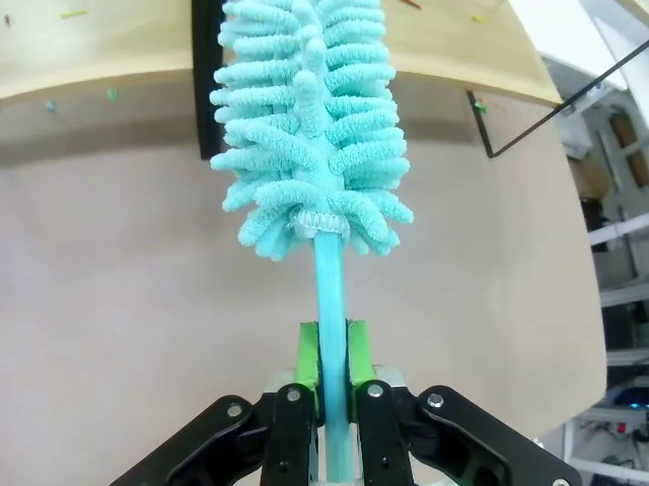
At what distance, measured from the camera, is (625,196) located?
1920 mm

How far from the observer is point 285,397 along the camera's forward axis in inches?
4.10

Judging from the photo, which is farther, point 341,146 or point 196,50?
point 196,50

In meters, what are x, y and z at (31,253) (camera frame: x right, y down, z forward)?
(-0.335, 0.006, 0.328)

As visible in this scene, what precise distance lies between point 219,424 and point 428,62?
34.4 centimetres

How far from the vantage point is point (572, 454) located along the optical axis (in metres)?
1.38

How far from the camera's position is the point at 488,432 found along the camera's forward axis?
0.272 feet

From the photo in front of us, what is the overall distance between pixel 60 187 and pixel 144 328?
19.7cm

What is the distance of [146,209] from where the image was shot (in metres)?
0.38

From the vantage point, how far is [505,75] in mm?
345

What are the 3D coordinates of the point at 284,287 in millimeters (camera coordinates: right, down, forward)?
(-44, 42, 398)

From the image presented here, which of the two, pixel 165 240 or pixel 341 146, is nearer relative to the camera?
pixel 341 146

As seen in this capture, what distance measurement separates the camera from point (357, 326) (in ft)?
0.45

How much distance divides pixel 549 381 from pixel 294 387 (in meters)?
0.52

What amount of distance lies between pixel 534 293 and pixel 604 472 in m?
1.47

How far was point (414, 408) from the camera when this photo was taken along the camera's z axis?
0.324ft

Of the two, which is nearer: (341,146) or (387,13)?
(341,146)

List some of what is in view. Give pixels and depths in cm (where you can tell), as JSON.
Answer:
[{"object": "teal duster", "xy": [309, 131], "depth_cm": 11.9}, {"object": "central black post", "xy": [206, 82]}]
